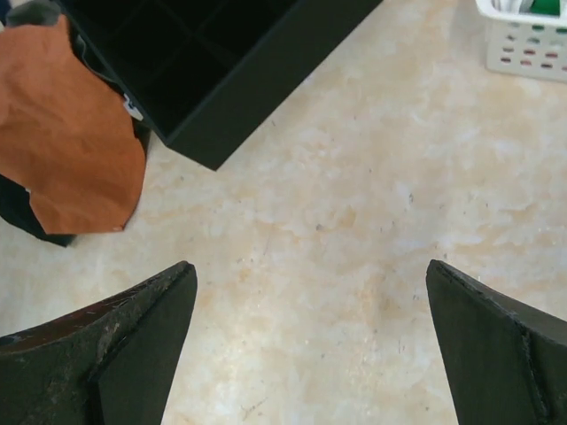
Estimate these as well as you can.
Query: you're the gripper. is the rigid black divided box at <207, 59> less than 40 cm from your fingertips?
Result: Yep.
